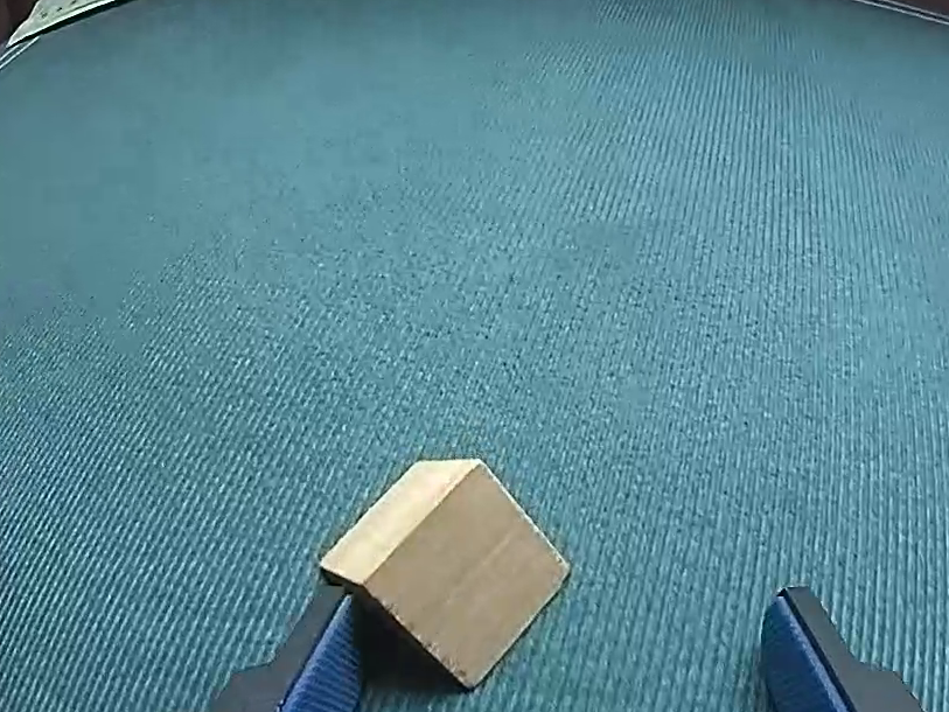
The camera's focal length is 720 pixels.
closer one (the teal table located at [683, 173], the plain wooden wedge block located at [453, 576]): plain wooden wedge block
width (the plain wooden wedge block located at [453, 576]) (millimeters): 34
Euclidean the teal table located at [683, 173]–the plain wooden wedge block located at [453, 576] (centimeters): 14.2
